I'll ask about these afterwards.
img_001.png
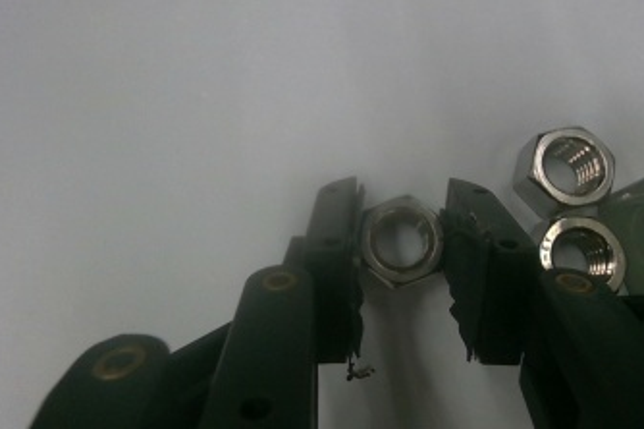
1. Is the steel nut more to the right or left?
right
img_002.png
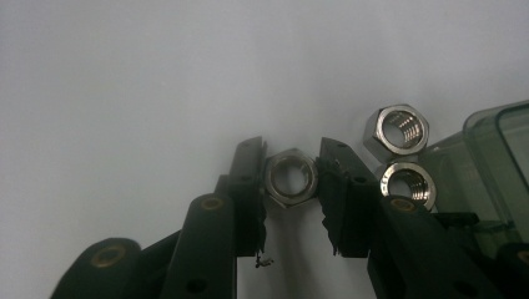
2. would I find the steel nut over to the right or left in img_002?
right
